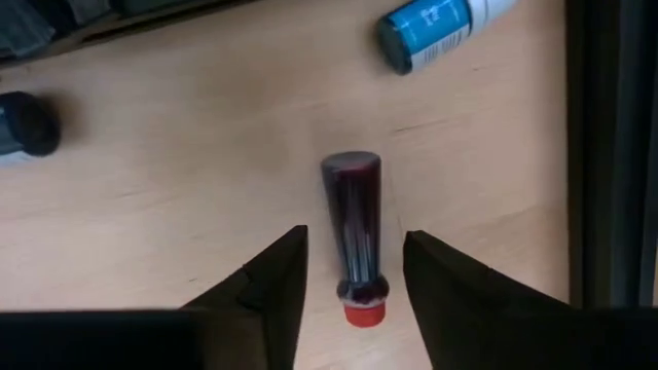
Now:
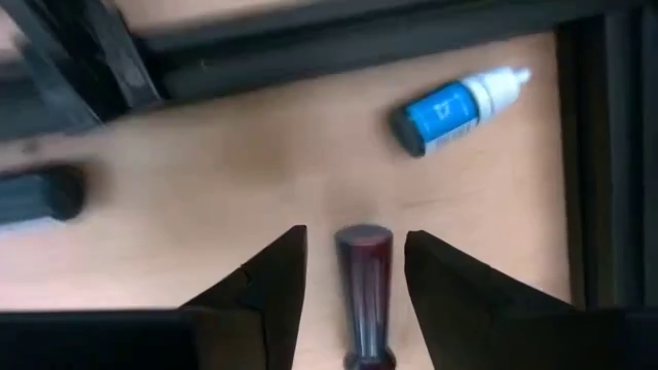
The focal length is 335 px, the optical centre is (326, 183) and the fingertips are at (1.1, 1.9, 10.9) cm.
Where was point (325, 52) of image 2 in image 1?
out of view
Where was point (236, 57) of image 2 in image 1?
out of view
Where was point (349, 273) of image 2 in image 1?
[338, 210]
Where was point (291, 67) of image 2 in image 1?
out of view
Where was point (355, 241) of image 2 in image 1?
[341, 165]
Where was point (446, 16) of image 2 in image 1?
out of view
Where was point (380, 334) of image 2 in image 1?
[370, 260]
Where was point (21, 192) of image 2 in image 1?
out of view
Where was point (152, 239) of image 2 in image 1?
[136, 176]
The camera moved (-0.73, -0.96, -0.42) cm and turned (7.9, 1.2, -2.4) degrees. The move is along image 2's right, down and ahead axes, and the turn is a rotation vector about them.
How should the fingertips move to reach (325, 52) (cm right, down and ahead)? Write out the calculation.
In image 1: out of view, so can't triangulate
Depth by eye ≈ 9.6 cm
Right of the camera = (x − centre x) × depth ÷ focal length = (325 − 326) × 9.6 ÷ 335 = 0.0 cm
Down from the camera = (y − centre y) × depth ÷ focal length = (52 − 183) × 9.6 ÷ 335 = -3.8 cm
From the fingertips = (right, down, depth) − fingertips = (0.0, -3.8, 9.6) − (1.1, 1.9, 10.9) = (-1.1, -5.7, -1.3) cm
Between the fingers? no
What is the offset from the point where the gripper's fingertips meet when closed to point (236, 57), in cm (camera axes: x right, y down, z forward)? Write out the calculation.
In image 1: out of view, so can't triangulate
Depth by eye ≈ 9.3 cm
Right of the camera = (x − centre x) × depth ÷ focal length = (236 − 326) × 9.3 ÷ 335 = -2.5 cm
Down from the camera = (y − centre y) × depth ÷ focal length = (57 − 183) × 9.3 ÷ 335 = -3.5 cm
From the fingertips = (right, down, depth) − fingertips = (-2.5, -3.5, 9.3) − (1.1, 1.9, 10.9) = (-3.6, -5.4, -1.6) cm
Between the fingers? no
